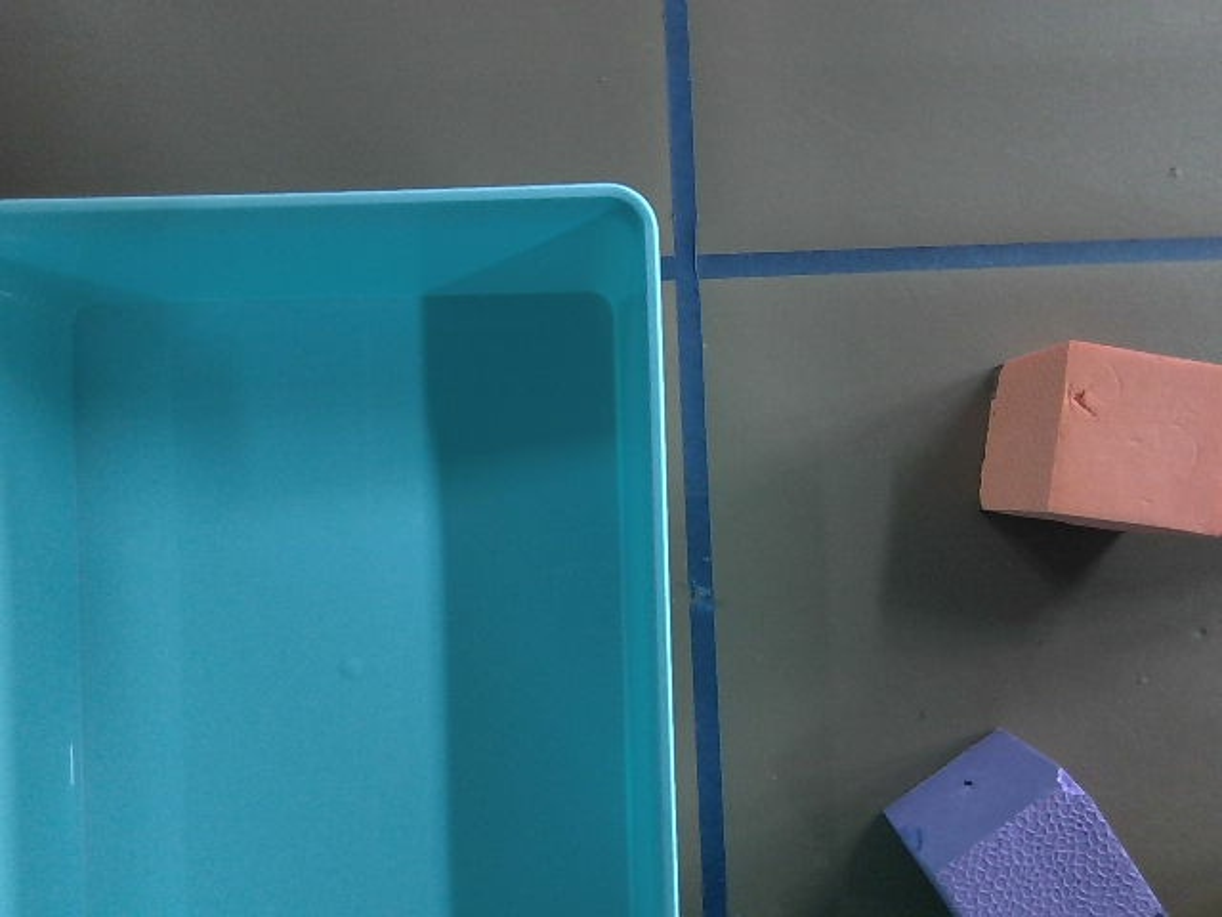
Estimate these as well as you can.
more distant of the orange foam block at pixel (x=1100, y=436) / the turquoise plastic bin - the turquoise plastic bin
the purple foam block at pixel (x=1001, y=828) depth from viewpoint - 31.0 centimeters
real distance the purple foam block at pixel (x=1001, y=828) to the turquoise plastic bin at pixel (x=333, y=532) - 27.4 centimeters
